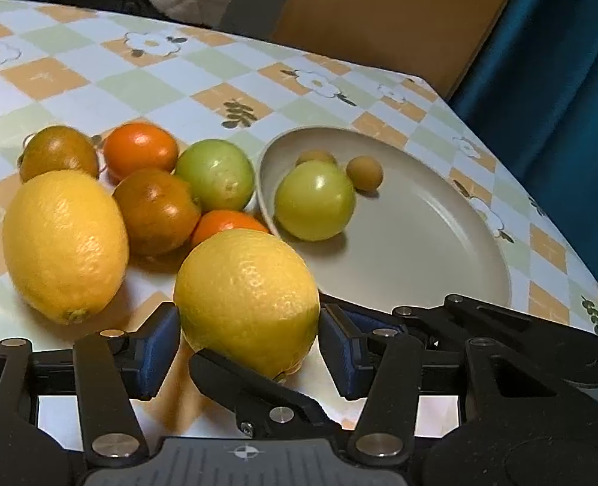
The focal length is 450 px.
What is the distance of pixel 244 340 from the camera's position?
14.1 cm

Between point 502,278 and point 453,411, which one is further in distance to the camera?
point 502,278

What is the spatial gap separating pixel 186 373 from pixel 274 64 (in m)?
0.37

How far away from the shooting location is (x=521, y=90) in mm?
620

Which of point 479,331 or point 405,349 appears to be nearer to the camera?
point 405,349

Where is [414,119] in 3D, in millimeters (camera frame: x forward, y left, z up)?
(508, -140, 144)

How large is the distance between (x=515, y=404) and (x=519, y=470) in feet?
0.06

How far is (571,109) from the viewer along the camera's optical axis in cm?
54.4

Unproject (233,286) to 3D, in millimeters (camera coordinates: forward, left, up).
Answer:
(144, 21, -14)

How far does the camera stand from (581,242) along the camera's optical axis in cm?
52.9

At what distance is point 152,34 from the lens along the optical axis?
402 mm

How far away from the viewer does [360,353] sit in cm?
11.0

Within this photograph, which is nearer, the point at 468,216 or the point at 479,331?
the point at 479,331

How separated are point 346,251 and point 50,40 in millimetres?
311

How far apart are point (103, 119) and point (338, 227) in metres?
0.17

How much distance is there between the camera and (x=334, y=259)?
27.3 cm

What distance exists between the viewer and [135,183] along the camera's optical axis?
0.20 m

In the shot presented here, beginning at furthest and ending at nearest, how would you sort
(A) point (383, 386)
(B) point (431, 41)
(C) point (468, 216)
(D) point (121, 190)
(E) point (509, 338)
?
(B) point (431, 41) → (C) point (468, 216) → (D) point (121, 190) → (E) point (509, 338) → (A) point (383, 386)

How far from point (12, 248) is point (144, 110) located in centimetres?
19.0

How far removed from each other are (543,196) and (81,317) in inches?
24.99

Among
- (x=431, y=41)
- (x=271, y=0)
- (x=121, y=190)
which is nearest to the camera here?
(x=121, y=190)

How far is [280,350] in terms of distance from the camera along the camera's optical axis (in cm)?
14.4

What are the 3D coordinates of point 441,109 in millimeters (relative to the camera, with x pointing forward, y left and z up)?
(584, -203, 181)
